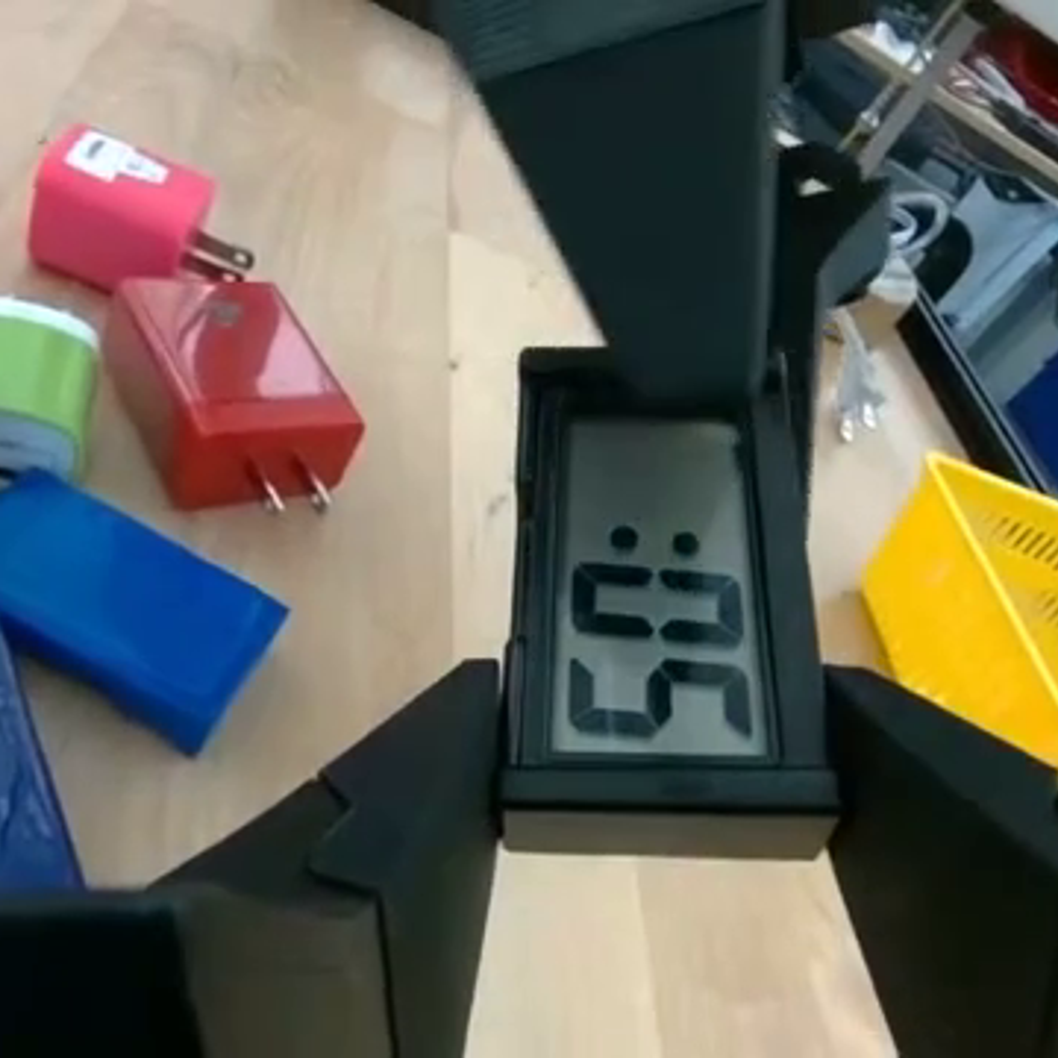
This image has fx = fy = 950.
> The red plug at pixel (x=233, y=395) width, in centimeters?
It's about 5.5 centimeters across.
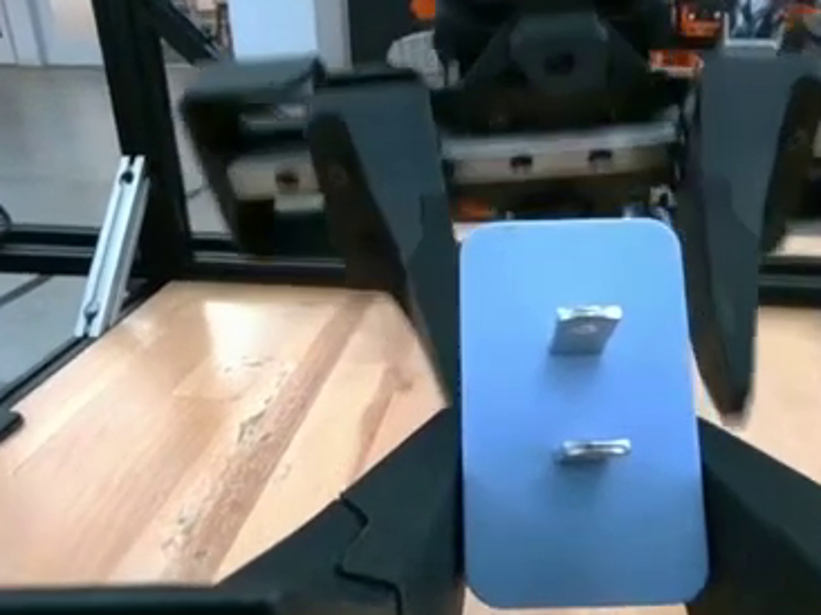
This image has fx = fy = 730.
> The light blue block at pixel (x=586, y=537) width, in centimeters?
It's about 2.8 centimeters across.
